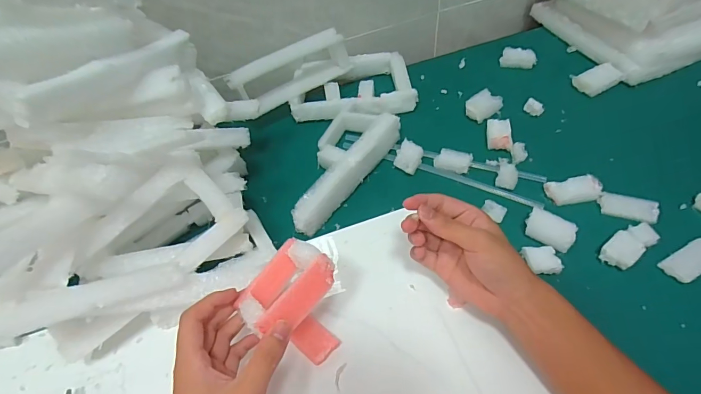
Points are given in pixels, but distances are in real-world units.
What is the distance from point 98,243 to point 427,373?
13.07 inches

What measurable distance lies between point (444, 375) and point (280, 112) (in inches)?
16.10

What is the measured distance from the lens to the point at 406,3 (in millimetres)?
642

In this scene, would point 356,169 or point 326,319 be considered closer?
point 326,319

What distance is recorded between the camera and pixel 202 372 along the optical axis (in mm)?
297

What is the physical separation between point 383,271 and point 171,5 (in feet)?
1.46

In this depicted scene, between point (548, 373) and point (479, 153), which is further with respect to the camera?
point (479, 153)

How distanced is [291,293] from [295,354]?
9.2 cm

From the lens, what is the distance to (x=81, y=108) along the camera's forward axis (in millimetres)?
391

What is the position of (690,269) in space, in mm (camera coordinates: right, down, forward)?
(347, 74, 409)

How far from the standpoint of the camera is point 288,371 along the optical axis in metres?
0.38

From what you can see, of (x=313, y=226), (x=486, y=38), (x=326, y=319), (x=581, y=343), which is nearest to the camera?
(x=581, y=343)

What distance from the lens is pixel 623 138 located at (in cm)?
53.5

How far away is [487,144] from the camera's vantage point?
1.788ft

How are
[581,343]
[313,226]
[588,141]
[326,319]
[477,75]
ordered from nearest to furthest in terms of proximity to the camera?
[581,343] → [326,319] → [313,226] → [588,141] → [477,75]

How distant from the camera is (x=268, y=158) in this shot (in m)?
0.57

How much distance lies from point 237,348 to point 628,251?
40.4 cm

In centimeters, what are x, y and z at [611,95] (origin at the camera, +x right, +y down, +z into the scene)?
(37.5, -14.6, 57.5)

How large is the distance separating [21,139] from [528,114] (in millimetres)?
587

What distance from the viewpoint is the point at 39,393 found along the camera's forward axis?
1.271 feet

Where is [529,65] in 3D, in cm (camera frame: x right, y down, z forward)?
(27.9, -20.5, 62.7)

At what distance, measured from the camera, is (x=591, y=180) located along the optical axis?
0.48m

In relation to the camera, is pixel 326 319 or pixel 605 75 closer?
pixel 326 319
